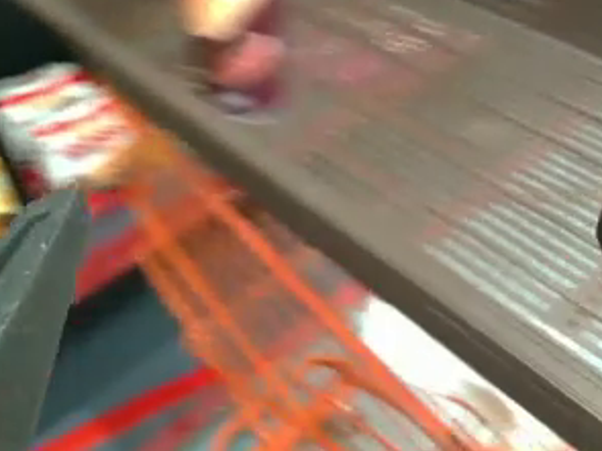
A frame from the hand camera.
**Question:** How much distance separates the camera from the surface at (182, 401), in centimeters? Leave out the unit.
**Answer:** 111

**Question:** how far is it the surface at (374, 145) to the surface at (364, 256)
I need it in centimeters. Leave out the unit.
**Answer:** 17

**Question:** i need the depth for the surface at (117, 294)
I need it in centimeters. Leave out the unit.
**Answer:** 123

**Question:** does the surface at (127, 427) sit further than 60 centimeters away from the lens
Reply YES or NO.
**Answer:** YES

